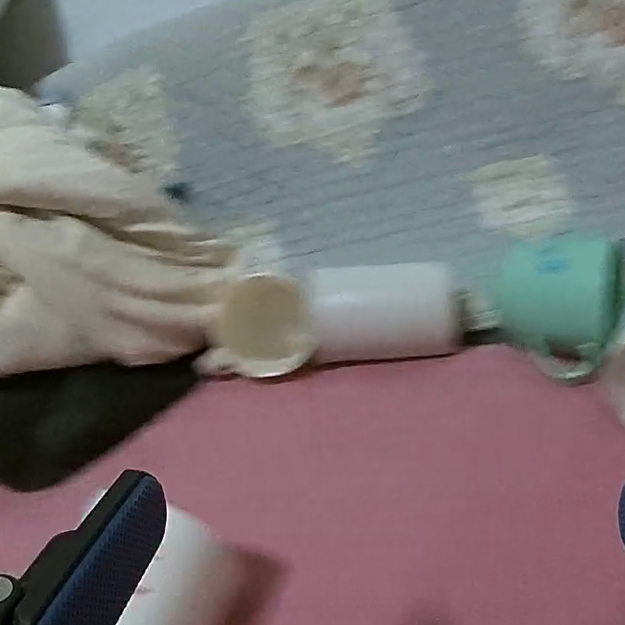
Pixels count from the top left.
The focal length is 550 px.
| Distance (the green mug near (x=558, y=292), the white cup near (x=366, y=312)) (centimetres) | 14.4 |
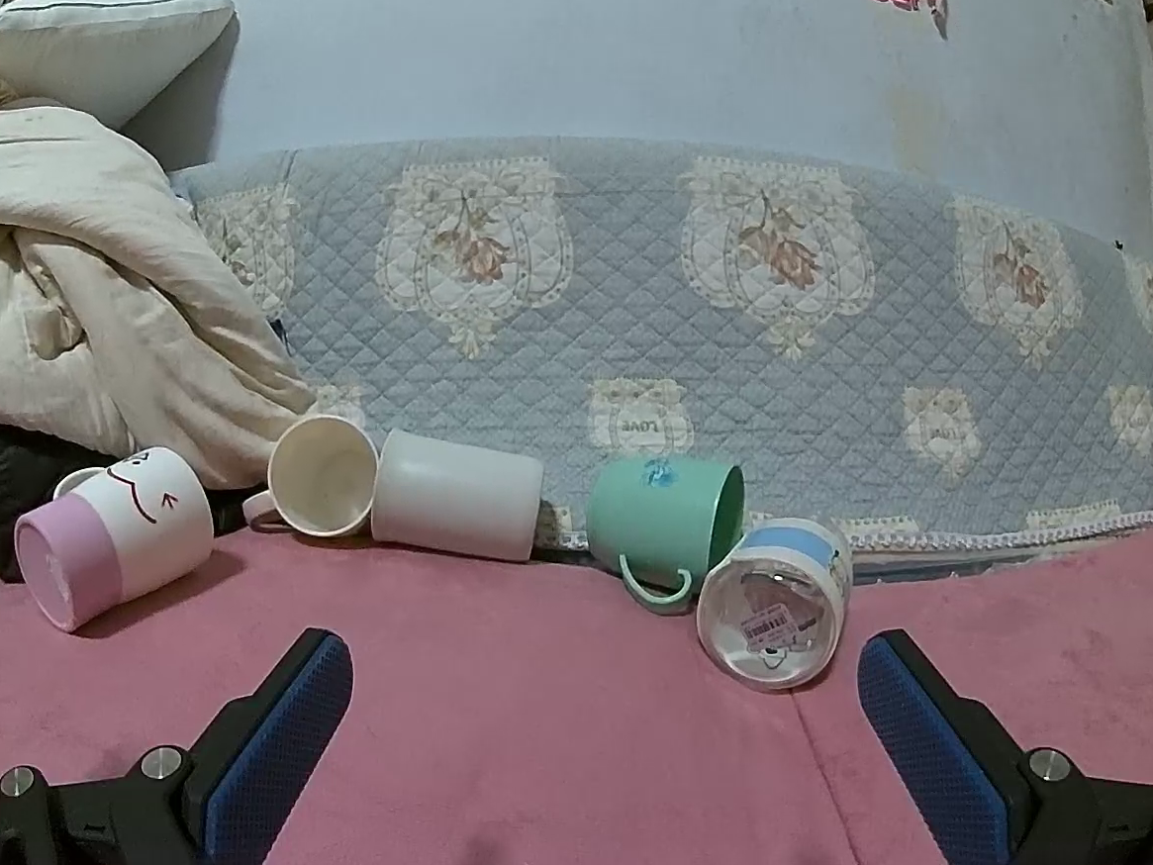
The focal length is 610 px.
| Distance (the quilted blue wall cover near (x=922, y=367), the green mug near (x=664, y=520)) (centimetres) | 33.6 |
